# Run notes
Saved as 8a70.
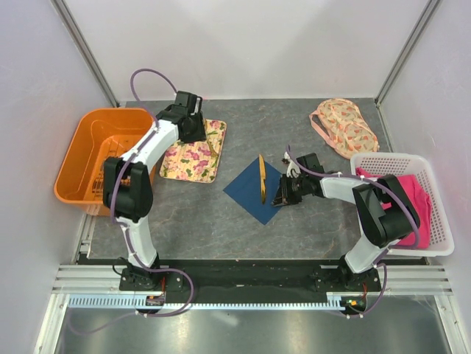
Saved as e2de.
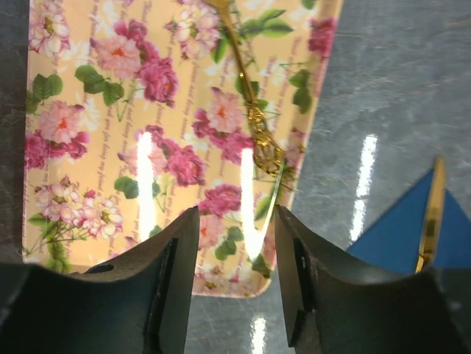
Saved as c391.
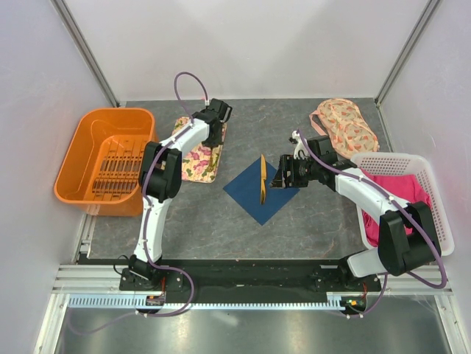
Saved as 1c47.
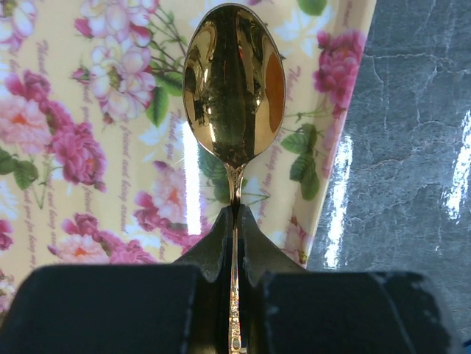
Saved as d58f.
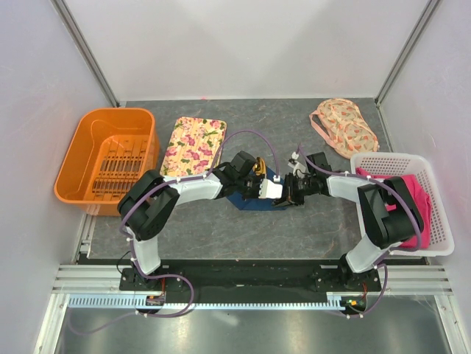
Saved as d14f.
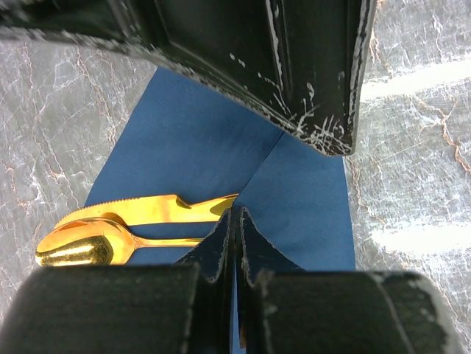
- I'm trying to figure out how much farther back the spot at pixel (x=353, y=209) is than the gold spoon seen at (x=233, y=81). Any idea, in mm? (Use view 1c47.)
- 35 mm
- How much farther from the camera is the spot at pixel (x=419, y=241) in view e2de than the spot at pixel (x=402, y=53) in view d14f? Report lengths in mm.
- 166 mm
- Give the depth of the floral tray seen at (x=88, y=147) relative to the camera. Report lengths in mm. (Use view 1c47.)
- 150 mm
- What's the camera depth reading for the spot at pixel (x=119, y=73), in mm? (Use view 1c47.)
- 136 mm
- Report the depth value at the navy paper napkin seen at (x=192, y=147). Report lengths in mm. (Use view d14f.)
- 186 mm
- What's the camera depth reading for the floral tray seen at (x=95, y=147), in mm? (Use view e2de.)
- 230 mm
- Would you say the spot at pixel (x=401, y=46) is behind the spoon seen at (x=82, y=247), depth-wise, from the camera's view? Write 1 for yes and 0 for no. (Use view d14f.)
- 0
